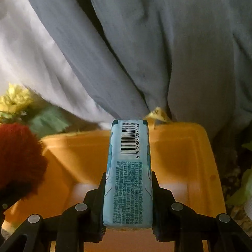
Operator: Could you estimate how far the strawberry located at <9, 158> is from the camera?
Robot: ~10.6 cm.
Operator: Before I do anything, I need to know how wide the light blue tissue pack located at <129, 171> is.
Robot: ~2.5 cm.
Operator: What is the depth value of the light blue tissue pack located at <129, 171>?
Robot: ~8.7 cm.
